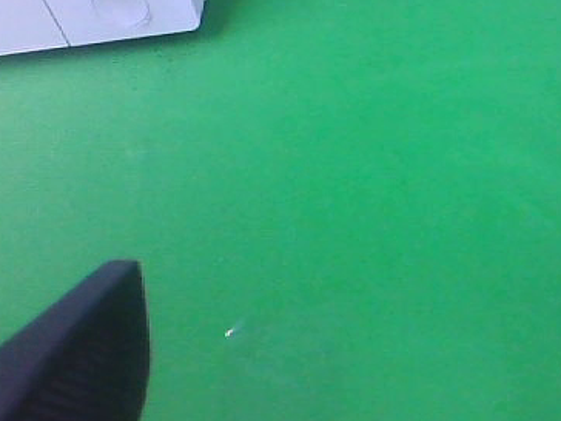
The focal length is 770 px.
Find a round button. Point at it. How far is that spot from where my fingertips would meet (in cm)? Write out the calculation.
Where the fingertips would meet: at (361, 300), depth ≈ 12.0 cm
Round button: at (117, 5), depth ≈ 50.6 cm
Forward = object depth - fingertip depth = 50.6 - 12.0 = 38.6 cm
Right of the fingertips ≈ -15.9 cm
Down from the fingertips ≈ -9.4 cm
Distance = √(forward² + right² + down²) = √(38.6² + (-15.9)² + (-9.4)²) = 42.8 cm
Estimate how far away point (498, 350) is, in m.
0.36
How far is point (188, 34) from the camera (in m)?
0.55
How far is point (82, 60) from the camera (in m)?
0.54
